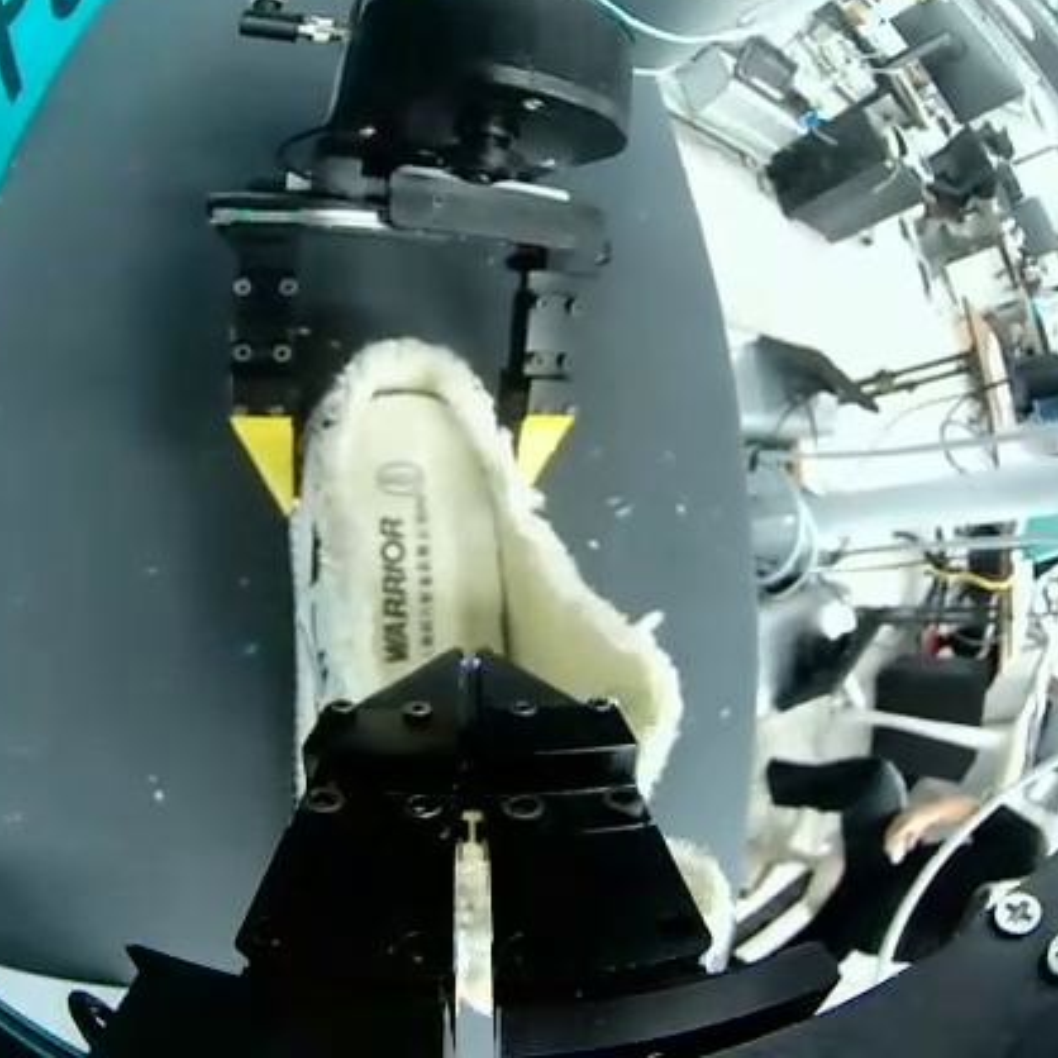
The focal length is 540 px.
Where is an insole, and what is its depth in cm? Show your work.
Position in the image: (439, 575)
Edge pixels: (372, 538), (495, 521)
Size in the image = √((495 - 372)² + (538 - 521)²) = 124 px
True size ≈ 4.3 cm
Distance from the camera = focal length · true size / size in the image = 540 · 4.3 / 124 = 18.7 cm
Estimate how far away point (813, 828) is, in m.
1.237
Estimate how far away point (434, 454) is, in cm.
18.6
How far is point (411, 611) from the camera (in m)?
0.173
